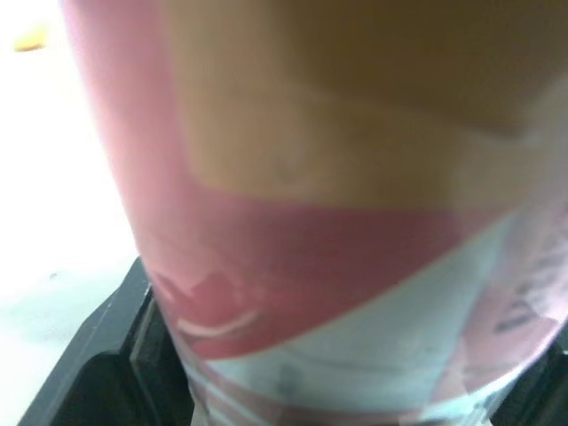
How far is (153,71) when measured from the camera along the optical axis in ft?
0.14

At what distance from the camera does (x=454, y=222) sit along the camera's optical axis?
41mm

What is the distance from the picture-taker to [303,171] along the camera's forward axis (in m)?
0.04

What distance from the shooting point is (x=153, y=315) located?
0.06 m

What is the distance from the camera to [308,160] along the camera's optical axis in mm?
39

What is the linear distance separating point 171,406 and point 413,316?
0.161 ft

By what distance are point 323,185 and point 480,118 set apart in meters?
0.02

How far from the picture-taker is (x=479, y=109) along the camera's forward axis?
0.04 metres

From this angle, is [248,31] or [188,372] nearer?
[248,31]

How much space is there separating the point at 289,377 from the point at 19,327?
0.09 meters

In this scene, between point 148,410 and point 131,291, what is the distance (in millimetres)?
22

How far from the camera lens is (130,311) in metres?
0.06

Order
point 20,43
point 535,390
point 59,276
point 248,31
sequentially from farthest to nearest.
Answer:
point 20,43, point 59,276, point 535,390, point 248,31

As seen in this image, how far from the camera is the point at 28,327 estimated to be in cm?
9.9

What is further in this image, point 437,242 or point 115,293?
point 115,293

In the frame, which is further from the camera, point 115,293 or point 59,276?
point 59,276

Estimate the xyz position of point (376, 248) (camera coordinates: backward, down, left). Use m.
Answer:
(-0.041, 0.004, -0.011)

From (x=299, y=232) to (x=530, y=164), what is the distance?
0.093 feet

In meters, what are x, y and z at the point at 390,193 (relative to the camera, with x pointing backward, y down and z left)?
(-0.039, -0.002, -0.012)

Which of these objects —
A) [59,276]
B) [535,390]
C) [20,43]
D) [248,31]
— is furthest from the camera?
[20,43]

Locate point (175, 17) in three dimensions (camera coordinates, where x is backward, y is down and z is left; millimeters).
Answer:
(-38, -22, 12)

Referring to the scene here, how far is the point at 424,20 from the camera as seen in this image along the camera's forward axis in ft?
0.11

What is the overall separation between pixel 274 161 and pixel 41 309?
4.06 inches
